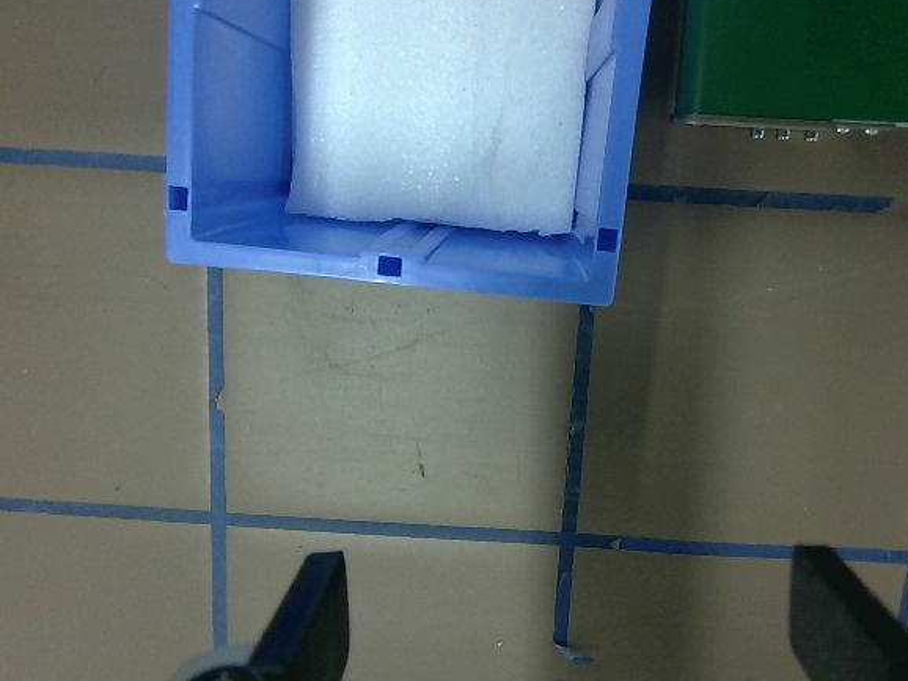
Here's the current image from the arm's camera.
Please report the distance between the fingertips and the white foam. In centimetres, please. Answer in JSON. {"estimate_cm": 32.2}
